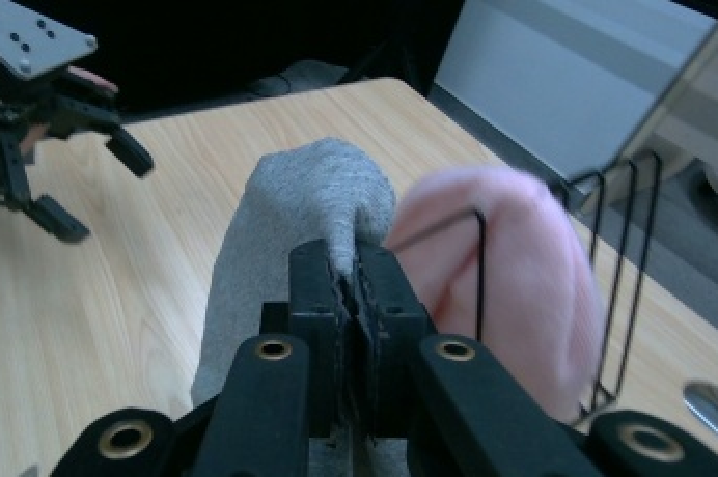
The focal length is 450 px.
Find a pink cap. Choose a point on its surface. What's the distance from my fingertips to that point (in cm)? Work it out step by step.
Where the fingertips would meet: at (335, 275), depth ≈ 11.2 cm
Pink cap: at (515, 281), depth ≈ 22.1 cm
Forward = object depth − fingertip depth = 22.1 − 11.2 = 10.9 cm
Right of the fingertips ≈ 9.7 cm
Down from the fingertips ≈ 0.9 cm
Total distance = √(forward² + right² + down²) = √(10.9² + 9.7² + 0.9²) = 14.6 cm
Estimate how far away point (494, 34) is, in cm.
150.4
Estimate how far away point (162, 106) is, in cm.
158.4
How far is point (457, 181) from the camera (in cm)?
24.2
